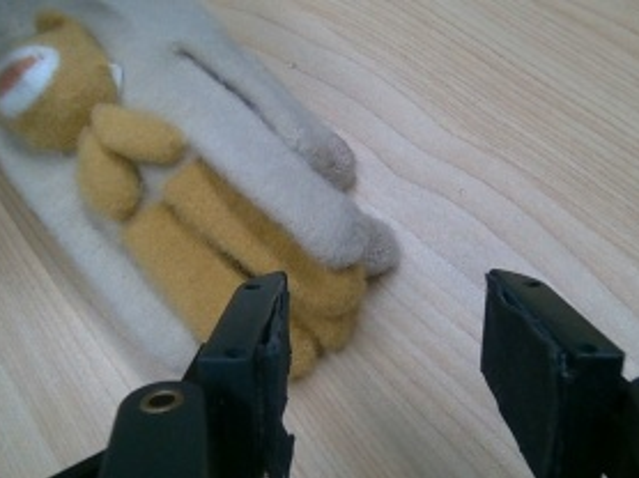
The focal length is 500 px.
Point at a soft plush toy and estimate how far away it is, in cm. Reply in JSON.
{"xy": [196, 168], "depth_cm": 14.9}
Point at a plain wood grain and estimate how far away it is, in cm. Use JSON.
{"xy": [589, 136], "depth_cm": 18.5}
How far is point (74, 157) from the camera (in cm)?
16.7
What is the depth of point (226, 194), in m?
0.148
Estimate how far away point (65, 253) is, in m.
0.179
